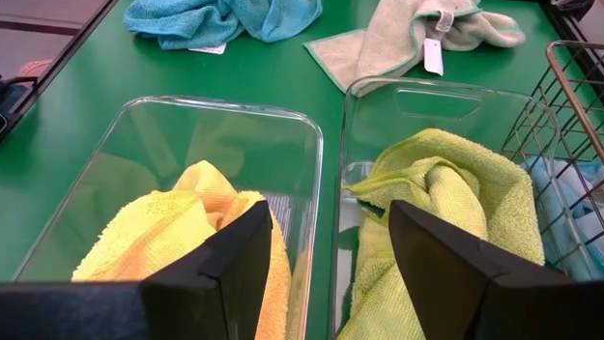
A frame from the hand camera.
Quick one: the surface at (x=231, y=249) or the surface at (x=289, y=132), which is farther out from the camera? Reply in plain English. The more distant is the surface at (x=289, y=132).
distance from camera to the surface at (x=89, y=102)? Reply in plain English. 388 mm or so.
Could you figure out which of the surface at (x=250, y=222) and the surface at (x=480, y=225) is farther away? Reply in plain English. It would be the surface at (x=480, y=225).
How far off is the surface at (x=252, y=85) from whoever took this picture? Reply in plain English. Roughly 416 mm.
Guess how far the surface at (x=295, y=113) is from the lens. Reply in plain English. It's about 250 mm away.
